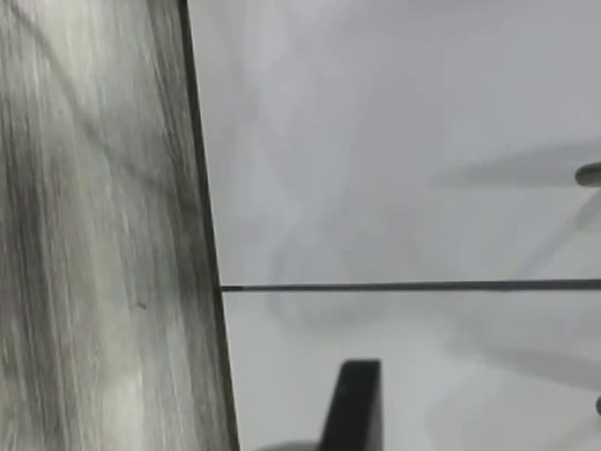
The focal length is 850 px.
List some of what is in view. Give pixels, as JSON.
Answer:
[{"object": "upper-placed door", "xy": [420, 88]}]

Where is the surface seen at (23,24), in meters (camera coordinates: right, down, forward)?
(-0.230, -0.168, 0.795)

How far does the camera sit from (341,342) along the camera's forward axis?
0.545m

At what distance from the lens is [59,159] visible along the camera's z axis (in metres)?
0.789

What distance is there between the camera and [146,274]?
2.654 feet

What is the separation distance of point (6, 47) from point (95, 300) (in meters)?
0.225

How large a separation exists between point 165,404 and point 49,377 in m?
0.103

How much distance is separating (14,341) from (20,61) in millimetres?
238

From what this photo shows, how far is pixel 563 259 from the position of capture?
1.119ft

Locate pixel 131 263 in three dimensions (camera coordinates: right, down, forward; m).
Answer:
(-0.149, 0.036, 0.804)

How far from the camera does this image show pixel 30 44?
79.5 centimetres

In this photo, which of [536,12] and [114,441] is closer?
[536,12]

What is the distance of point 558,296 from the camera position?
0.345 m

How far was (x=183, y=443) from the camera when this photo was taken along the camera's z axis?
2.649ft

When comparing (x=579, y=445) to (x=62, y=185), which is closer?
(x=579, y=445)

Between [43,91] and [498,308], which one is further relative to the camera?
[43,91]

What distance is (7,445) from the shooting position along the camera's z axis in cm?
74.7

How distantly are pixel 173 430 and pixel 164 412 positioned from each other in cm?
2.0
